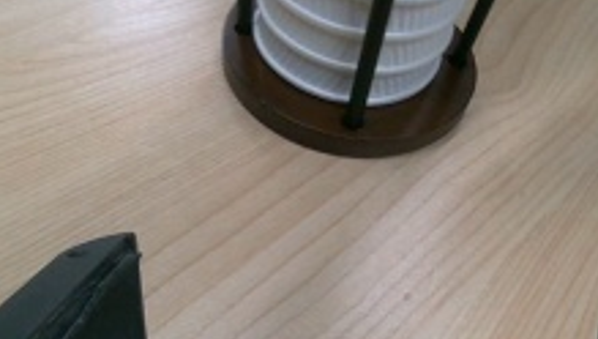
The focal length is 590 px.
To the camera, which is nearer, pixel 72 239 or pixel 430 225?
pixel 72 239

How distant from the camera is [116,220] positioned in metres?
0.20

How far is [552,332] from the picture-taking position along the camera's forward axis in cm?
19.1

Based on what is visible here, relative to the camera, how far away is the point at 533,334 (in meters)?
0.19

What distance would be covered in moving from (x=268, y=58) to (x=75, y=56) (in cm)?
7.8

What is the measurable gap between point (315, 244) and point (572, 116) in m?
0.14

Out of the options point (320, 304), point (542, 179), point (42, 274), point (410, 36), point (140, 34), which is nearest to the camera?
point (42, 274)

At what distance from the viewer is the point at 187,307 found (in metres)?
0.18

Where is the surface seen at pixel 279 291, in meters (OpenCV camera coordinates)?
(-0.006, 0.039, 0.188)

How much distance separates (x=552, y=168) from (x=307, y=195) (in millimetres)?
105

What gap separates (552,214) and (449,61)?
3.07 inches

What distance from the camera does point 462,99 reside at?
24.5cm

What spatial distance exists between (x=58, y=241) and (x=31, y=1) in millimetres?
125

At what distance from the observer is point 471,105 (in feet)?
0.85

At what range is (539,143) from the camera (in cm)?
25.0

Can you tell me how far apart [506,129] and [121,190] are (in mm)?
158

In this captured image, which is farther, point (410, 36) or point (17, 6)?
point (17, 6)

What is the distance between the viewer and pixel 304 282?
0.627 feet

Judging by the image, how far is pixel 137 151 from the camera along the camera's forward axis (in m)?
0.22

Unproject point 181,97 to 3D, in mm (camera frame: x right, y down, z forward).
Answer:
(-46, -28, 238)

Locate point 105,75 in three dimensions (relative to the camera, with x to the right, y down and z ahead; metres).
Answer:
(-0.076, -0.036, 0.240)

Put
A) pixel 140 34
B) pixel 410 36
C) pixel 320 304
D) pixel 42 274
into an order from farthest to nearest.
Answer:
pixel 140 34 > pixel 410 36 > pixel 320 304 > pixel 42 274

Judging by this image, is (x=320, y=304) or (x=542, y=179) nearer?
(x=320, y=304)
